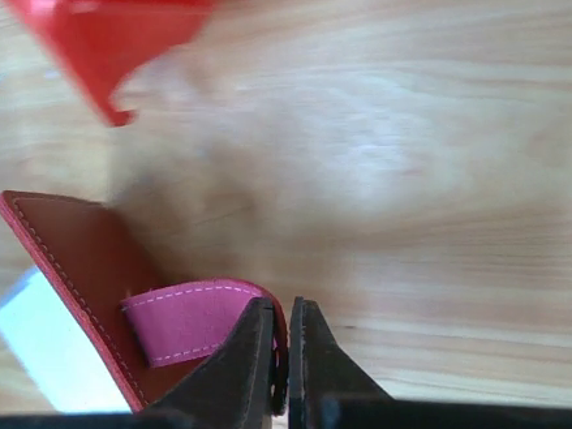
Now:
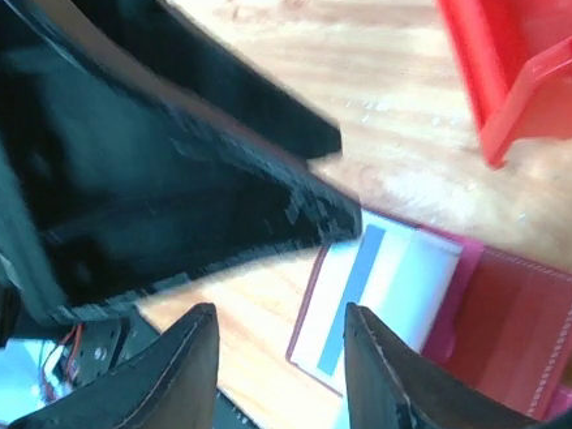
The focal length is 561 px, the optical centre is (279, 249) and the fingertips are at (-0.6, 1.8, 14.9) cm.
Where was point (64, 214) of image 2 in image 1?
out of view
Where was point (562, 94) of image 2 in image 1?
[110, 18]
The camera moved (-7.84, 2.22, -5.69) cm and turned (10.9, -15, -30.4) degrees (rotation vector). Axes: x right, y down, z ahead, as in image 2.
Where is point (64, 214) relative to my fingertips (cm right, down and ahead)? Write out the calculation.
In image 1: out of view, so can't triangulate
Depth by eye ≈ 13.4 cm
Right of the camera = (x - centre x) * depth / focal length = (64 - 279) * 13.4 / 561 = -5.1 cm
Down from the camera = (y - centre y) * depth / focal length = (214 - 249) * 13.4 / 561 = -0.8 cm
From the fingertips = (right, down, depth) - fingertips = (-5.1, -0.8, 13.4) - (-0.6, 1.8, 14.9) = (-4.5, -2.6, -1.5) cm
Is that point where the fingertips would close? no
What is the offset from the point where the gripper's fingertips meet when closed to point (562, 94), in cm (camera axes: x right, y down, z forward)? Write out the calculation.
In image 1: (110, 18)
Lens distortion: small
Without the rotation = (110, 18) rotated by (-10.9, 15, 30.4) degrees = (362, 122)
Disparity in x = 362 - 562 = -200 px
Pixels from centre = 362 - 279 = 83 px
Depth = (focal length * move right - pixels from centre * move ahead) / disparity = (561 * (-7.84) - 83 * (-5.69)) / (-200) = (-4398.24 - (-472.27)) / (-200) = -3925.97 / (-200) = 19.6 cm
Right of the camera = (x - centre x) * depth / focal length = (562 - 279) * 19.6 / 561 = 9.9 cm
Down from the camera = (y - centre y) * depth / focal length = (94 - 249) * 19.6 / 561 = -5.4 cm
From the fingertips = (right, down, depth) - fingertips = (9.9, -5.4, 19.6) - (-0.6, 1.8, 14.9) = (10.5, -7.2, 4.7) cm
Is that point where the fingertips would close? no
